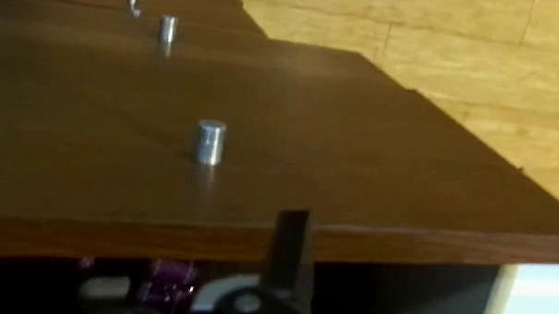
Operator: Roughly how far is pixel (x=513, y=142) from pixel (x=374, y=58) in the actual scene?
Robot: 0.41 meters.
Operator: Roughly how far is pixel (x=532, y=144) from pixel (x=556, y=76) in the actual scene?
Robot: 0.17 meters.
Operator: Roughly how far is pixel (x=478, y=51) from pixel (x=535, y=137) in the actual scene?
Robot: 0.27 meters.
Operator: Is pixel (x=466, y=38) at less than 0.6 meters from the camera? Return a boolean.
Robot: False
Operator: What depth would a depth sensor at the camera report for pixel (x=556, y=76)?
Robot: 1.46 meters.
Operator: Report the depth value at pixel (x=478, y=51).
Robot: 1.40 meters.
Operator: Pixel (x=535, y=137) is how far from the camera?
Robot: 1.50 meters.
